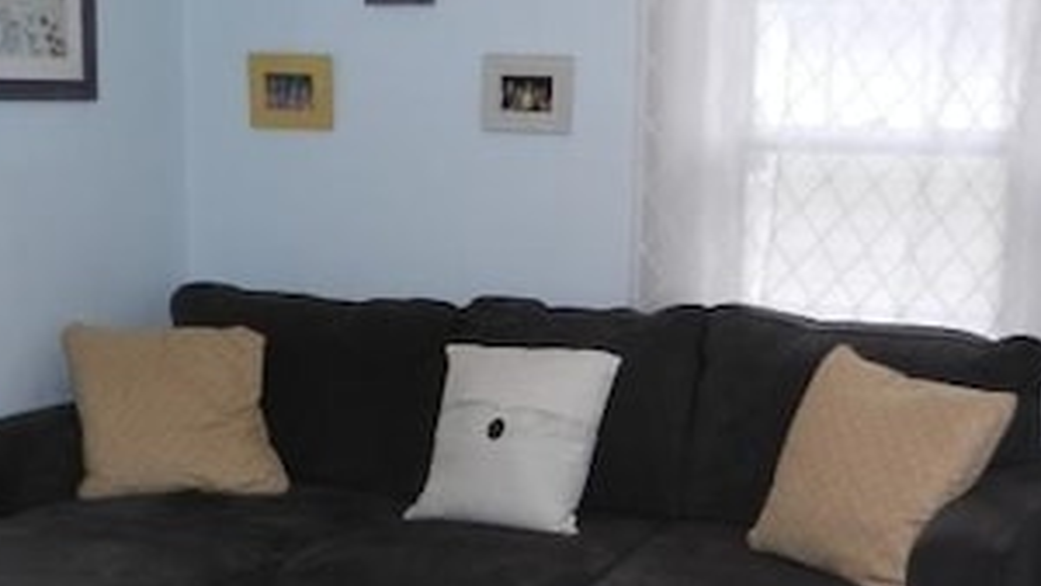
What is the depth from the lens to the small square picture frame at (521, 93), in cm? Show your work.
Opposite edges: (480, 93), (572, 93)
Actual size across the view ≈ 23.3 cm
Size in pixels = 572 − 480 = 92 px
Focal length ≈ 1580 px
Distance from the camera = focal length × actual size ÷ size in pixels = 1580 × 23.3 ÷ 92 = 400.2 cm
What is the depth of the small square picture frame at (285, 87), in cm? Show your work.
Opposite edges: (247, 92), (334, 92)
Actual size across the view ≈ 23.4 cm
Size in pixels = 334 − 247 = 87 px
Distance from the camera = focal length × actual size ÷ size in pixels = 1580 × 23.4 ÷ 87 = 425.0 cm
